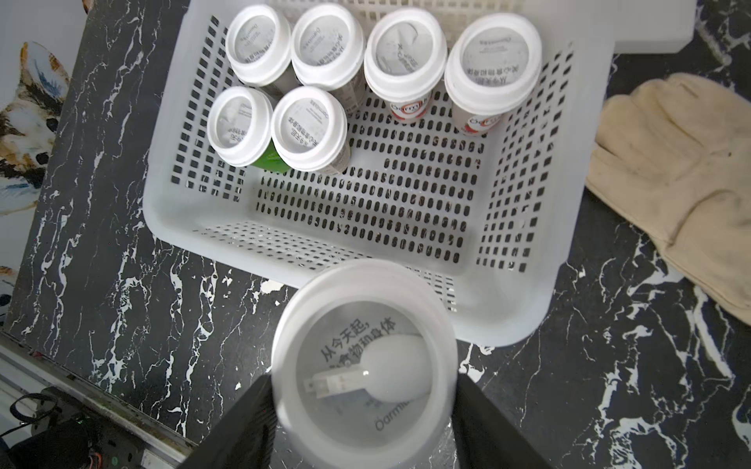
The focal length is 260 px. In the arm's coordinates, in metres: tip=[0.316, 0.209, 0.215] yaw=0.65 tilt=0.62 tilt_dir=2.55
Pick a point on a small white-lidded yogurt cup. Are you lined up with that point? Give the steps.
Small white-lidded yogurt cup: pixel (364, 357)
Where the gripper would land, going straight down: (365, 387)
Offset right in the image ≈ 0.002 m
Offset up in the image ≈ 0.013 m
Image right, in the arm's axes = (cos(yaw), sin(yaw)) = (cos(0.65), sin(0.65)) = (0.796, 0.605)
Image up, in the arm's axes = (-sin(yaw), cos(yaw)) = (-0.605, 0.796)
Move = offset right × image right + offset up × image up = 0.002 × (0.796, 0.605) + 0.013 × (-0.605, 0.796) = (-0.006, 0.012) m
Target = tip + move = (0.316, 0.209) + (-0.006, 0.012) = (0.310, 0.221) m
Length of the move = √((-0.006)² + 0.012²) = 0.013 m
Lined up (within 0.02 m)? 0.013 < 0.02, so yes
